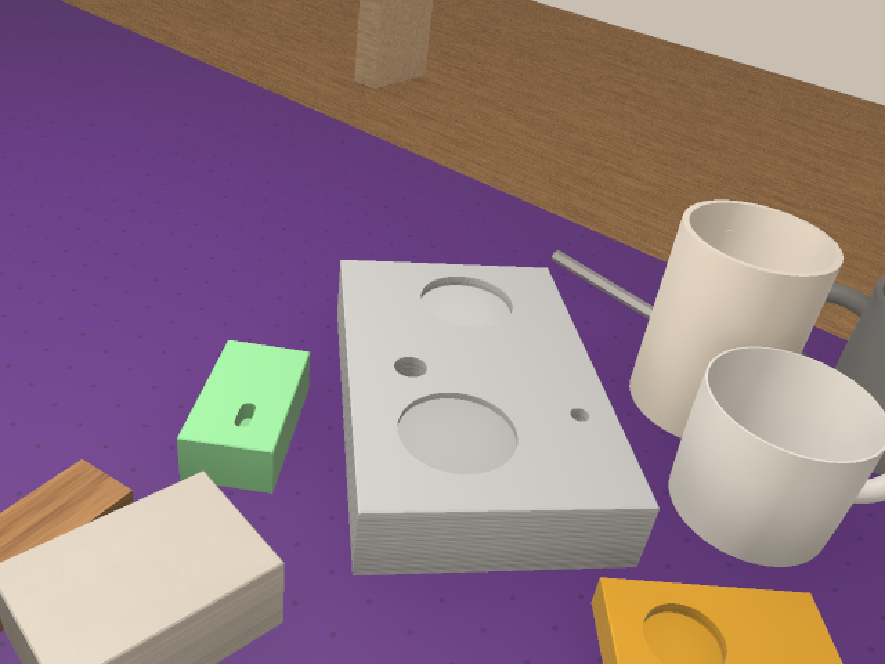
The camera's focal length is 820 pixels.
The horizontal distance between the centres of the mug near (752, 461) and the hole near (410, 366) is 16 cm.
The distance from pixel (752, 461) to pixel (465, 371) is 12 cm.
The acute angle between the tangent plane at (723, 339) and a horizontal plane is 90 deg.
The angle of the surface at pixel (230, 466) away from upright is 0 deg.
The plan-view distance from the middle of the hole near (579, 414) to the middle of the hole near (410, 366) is 8 cm.
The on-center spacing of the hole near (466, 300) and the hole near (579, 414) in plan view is 9 cm.
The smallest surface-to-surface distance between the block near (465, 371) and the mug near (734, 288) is 3 cm.
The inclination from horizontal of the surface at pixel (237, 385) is 0 deg.
